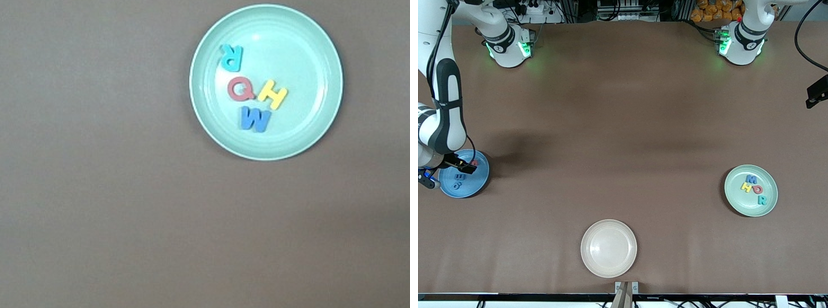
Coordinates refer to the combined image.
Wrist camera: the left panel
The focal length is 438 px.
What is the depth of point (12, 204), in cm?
62.3
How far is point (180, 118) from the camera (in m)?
0.601
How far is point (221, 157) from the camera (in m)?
0.611
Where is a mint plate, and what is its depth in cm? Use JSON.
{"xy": [306, 38], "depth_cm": 57.1}
